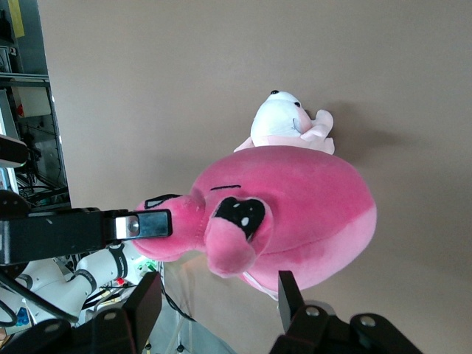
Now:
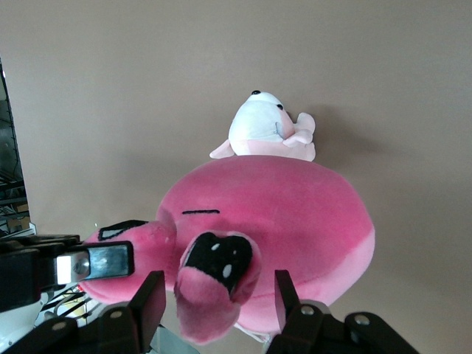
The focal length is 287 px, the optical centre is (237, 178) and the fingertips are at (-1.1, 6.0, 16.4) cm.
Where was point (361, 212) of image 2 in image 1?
[362, 190]
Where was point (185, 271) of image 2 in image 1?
[213, 220]
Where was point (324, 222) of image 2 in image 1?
[327, 195]
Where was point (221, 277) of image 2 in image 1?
[240, 224]
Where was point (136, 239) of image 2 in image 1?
[173, 207]
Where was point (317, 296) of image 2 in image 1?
[321, 258]
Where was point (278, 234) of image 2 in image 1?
[288, 202]
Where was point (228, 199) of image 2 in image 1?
[248, 177]
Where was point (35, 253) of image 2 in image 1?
[101, 213]
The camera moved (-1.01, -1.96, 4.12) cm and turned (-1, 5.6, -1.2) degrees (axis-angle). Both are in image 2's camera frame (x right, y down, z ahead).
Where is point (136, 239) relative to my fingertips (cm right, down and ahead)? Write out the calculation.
Match in image 1: (173, 207)
Lens distortion: small
Without the rotation = (173, 207) rotated by (1, -5.6, 1.2) degrees = (142, 201)
Parallax in y = 201 - 239 = -38 px
Pixels from centre = 201 - 178 = 23 px
Depth = (focal length × move down - pixels from centre × move ahead) / parallax = (287 × (-1.96) - 23 × 4.12) / (-38) = (-562.52 - 94.76) / (-38) = -657.28 / (-38) = 17.3 cm
Right of the camera = (x - centre x) × depth / focal length = (136 - 237) × 17.3 / 287 = -6.1 cm
Down from the camera = (y - centre y) × depth / focal length = (239 - 178) × 17.3 / 287 = 3.7 cm
Offset = (right, down, depth) - fingertips = (-6.1, 3.7, 17.3) - (-1.1, 6.0, 16.4) = (-5.0, -2.3, 0.9) cm
Is that point where the fingertips would close? no
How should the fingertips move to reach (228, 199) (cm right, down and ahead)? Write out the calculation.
Match in image 1: (248, 177)
Lens distortion: small
Without the rotation = (248, 177) rotated by (1, -5.6, 1.2) degrees = (220, 172)
Parallax in y = 172 - 199 = -27 px
Pixels from centre = 172 - 178 = -6 px
Depth = (focal length × move down - pixels from centre × move ahead) / parallax = (287 × (-1.96) - (-6) × 4.12) / (-27) = (-562.52 - (-24.72)) / (-27) = -537.8 / (-27) = 19.9 cm
Right of the camera = (x - centre x) × depth / focal length = (228 - 237) × 19.9 / 287 = -0.6 cm
Down from the camera = (y - centre y) × depth / focal length = (199 - 178) × 19.9 / 287 = 1.5 cm
Offset = (right, down, depth) - fingertips = (-0.6, 1.5, 19.9) - (-1.1, 6.0, 16.4) = (0.5, -4.5, 3.5) cm
Is that point where the fingertips would close? no
